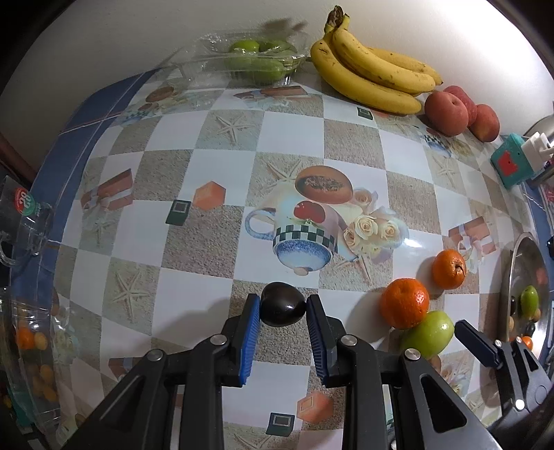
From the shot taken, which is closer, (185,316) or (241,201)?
(185,316)

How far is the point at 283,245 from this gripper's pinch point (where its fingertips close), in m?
0.051

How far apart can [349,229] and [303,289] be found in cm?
6.4

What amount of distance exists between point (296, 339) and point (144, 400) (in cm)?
12.3

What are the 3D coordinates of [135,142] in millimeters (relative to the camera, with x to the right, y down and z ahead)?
(-180, -126, 196)

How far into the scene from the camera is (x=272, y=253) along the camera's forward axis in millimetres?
168

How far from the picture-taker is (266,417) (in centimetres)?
12.8

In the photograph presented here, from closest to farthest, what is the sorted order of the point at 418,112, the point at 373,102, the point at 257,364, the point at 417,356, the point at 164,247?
the point at 417,356
the point at 257,364
the point at 164,247
the point at 373,102
the point at 418,112

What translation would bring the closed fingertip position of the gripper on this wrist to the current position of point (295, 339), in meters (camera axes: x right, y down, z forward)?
(0.011, 0.037, 0.019)

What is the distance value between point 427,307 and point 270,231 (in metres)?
0.137

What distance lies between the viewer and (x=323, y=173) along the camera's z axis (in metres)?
0.189

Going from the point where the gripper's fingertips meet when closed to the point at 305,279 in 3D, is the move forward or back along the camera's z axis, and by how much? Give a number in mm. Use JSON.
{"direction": "forward", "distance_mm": 32}

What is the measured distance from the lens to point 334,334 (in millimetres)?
86

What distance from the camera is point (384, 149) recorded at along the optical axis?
20.0 centimetres

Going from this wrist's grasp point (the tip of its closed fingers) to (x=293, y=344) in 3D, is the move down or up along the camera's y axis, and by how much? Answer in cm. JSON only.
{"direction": "down", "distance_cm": 4.2}

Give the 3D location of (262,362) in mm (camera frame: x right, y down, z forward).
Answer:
(-14, 90, 144)

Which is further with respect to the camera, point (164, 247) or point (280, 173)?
point (280, 173)

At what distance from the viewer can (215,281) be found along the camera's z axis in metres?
0.161

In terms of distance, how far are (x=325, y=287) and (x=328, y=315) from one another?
2.2 centimetres

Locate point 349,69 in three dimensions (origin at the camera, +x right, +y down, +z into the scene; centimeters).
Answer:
(9.0, -22.7, 19.7)

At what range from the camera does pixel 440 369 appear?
5.41 inches

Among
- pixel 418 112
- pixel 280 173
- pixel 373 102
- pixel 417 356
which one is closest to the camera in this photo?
pixel 417 356

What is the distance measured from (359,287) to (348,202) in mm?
75

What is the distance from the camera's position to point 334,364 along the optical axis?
0.223 ft

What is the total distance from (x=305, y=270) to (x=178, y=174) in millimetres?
152

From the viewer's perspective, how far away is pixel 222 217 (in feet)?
0.575

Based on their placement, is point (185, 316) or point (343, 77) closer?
point (185, 316)
